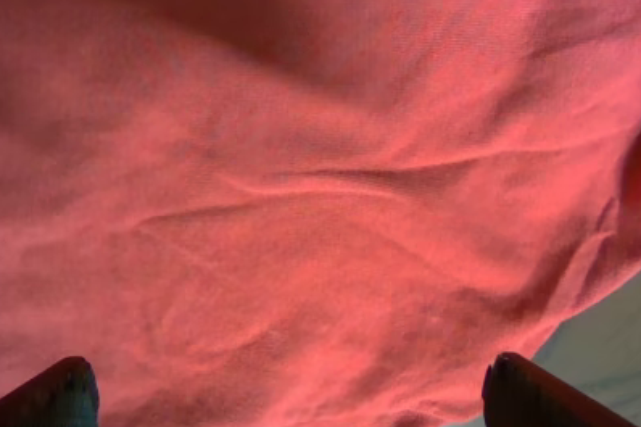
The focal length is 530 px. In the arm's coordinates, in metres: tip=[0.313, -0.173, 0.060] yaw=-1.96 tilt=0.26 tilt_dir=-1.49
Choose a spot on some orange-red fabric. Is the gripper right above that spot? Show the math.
Orange-red fabric: pixel (253, 153)
Going straight down, the gripper lands at: (234, 231)
Gap right in the image ≈ 0.006 m
Gap up in the image ≈ 0.024 m
Image right, in the arm's axes = (cos(yaw), sin(yaw)) = (cos(-1.96), sin(-1.96)) = (-0.379, -0.925)
Image up, in the arm's axes = (-sin(yaw), cos(yaw)) = (0.925, -0.379)
Move = gap right × image right + gap up × image up = 0.006 × (-0.379, -0.925) + 0.024 × (0.925, -0.379) = (0.020, -0.015) m
Target = tip + move = (0.313, -0.173) + (0.020, -0.015) = (0.333, -0.188) m
Length of the move = √(0.020² + (-0.015)²) = 0.025 m
Lined up (within 0.02 m)? 0.025 ≥ 0.02, so no
